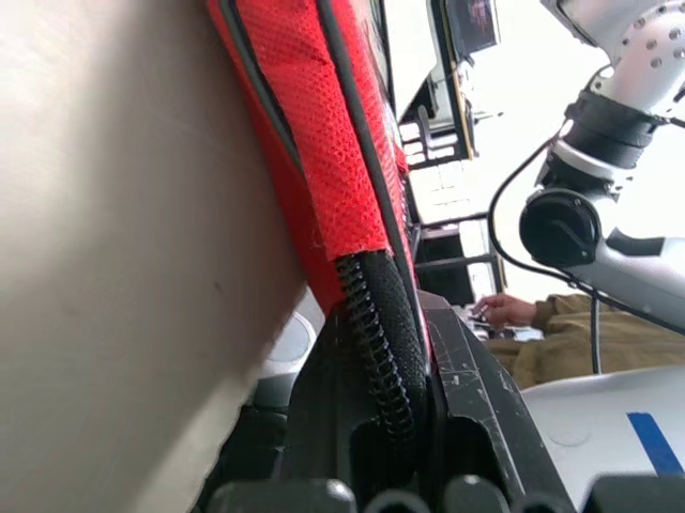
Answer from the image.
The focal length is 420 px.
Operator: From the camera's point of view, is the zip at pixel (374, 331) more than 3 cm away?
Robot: yes
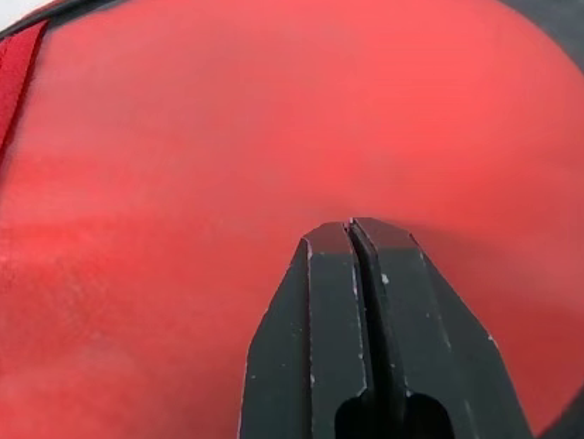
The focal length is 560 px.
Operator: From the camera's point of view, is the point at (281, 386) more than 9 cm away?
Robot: no
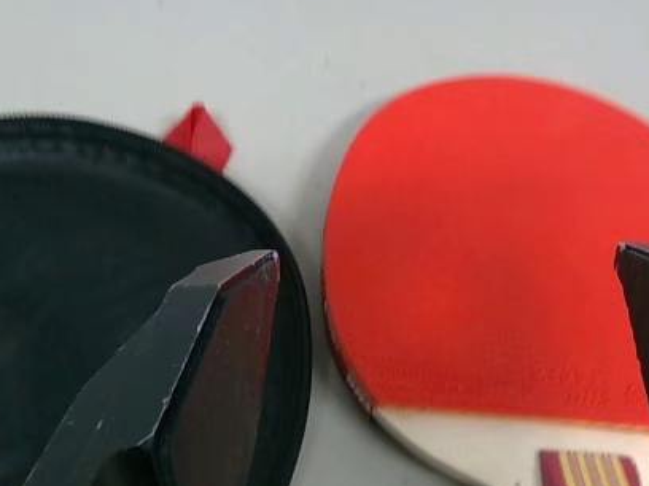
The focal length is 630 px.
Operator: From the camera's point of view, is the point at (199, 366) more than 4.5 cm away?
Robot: yes
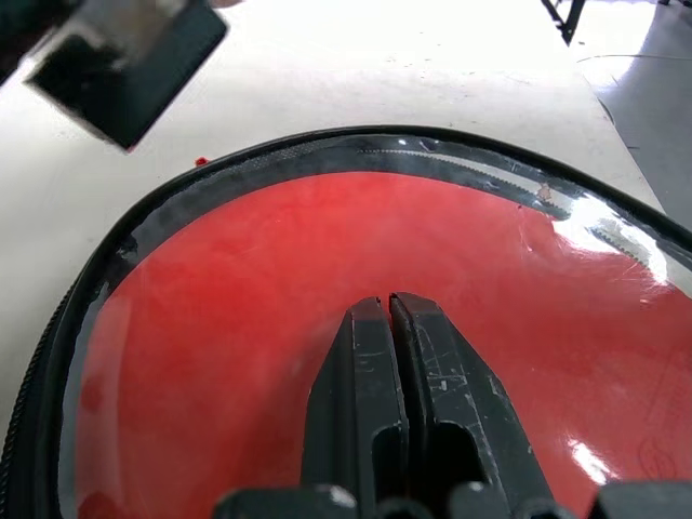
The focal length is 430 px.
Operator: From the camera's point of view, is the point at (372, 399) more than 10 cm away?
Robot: no
